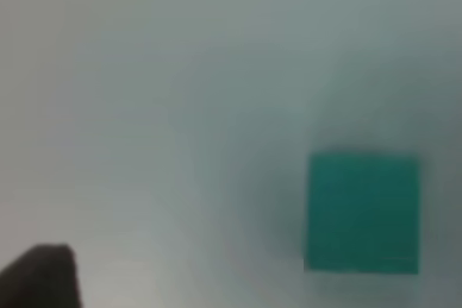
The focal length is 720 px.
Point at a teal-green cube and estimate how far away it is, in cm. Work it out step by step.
Pixel: (363, 213)
Edge pixels: (307, 211), (420, 214)
Apparent size = √((420 − 307)² + (214 − 211)²) = 113 px
Actual size ≈ 4.0 cm
Depth = focal length × actual size ÷ apparent size = 720 × 4.0 ÷ 113 = 25.5 cm
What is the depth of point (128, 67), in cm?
29.9
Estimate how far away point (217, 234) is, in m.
0.288
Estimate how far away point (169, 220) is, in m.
0.288
